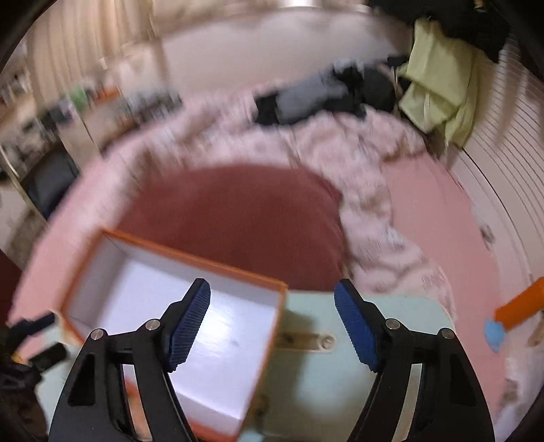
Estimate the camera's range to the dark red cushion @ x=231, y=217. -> Maybe 22.6 cm.
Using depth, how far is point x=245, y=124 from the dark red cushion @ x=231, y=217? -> I get 64.4 cm.
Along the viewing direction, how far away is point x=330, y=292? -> Estimated at 20.6 cm.
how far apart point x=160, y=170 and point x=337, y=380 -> Somewhere around 51.7 cm.
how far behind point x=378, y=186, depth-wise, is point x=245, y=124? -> Point x=245, y=124 is farther by 33.3 cm.
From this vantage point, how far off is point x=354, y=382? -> Approximately 14.2 cm.
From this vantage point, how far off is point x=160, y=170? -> It's roughly 43.9 cm from the lens.
